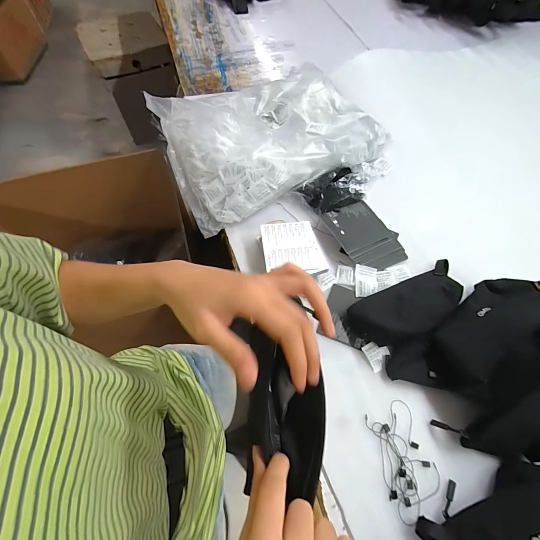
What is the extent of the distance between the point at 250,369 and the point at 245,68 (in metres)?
0.947

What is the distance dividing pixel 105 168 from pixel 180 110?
17.15 inches

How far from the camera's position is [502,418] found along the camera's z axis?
36.6cm

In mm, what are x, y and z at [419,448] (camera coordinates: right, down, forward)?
(210, 251, 407)

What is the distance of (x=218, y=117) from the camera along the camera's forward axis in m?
0.604

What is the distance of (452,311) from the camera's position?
1.489 ft

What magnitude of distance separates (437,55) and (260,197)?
0.907 metres

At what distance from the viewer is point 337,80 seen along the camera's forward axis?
0.855 meters

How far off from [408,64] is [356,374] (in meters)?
0.976

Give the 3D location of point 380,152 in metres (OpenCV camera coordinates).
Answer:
(0.261, -0.276, 0.681)

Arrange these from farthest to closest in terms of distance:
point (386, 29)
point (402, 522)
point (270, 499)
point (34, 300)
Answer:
point (386, 29), point (402, 522), point (34, 300), point (270, 499)

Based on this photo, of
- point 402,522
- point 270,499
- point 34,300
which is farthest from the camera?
point 402,522

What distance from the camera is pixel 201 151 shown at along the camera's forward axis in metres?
0.584

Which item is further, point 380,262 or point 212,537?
point 380,262

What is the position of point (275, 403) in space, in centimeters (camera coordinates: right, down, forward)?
(0.6, 13.0, 28.1)

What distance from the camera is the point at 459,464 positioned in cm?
39.7

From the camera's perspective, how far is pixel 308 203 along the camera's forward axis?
0.597 metres

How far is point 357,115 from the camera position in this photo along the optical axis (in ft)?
2.182

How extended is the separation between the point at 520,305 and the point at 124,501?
550 mm

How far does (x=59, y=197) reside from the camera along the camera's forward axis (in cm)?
97.5

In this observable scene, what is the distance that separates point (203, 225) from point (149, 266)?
29.6cm

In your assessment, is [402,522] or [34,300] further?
[402,522]
